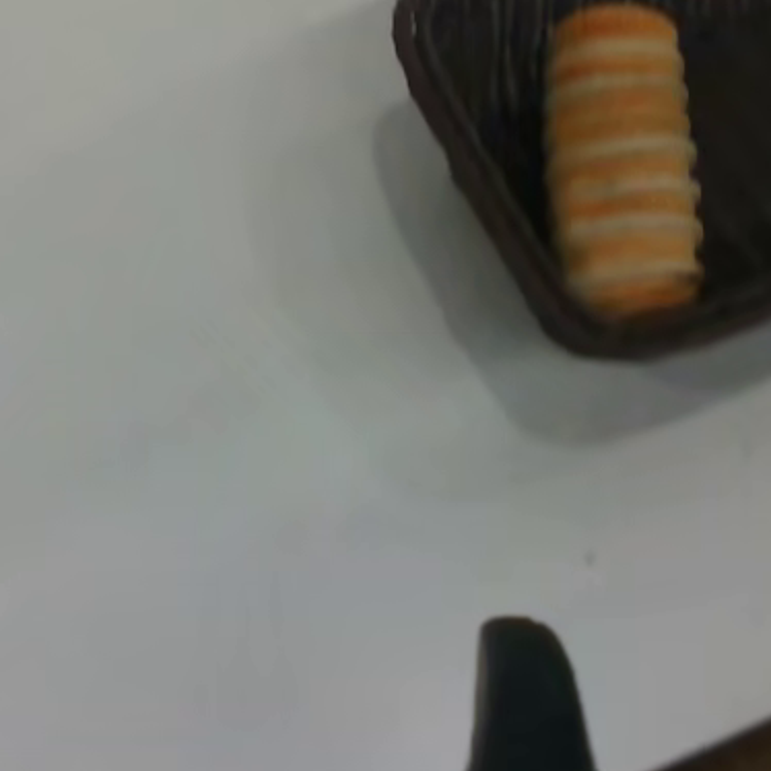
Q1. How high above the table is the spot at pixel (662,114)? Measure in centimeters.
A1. 6.5

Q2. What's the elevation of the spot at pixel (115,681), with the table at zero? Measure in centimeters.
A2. 0.0

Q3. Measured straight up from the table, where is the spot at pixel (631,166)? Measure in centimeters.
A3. 6.7

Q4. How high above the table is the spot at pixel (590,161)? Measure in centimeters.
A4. 6.4

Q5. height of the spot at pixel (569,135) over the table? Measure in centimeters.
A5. 6.1

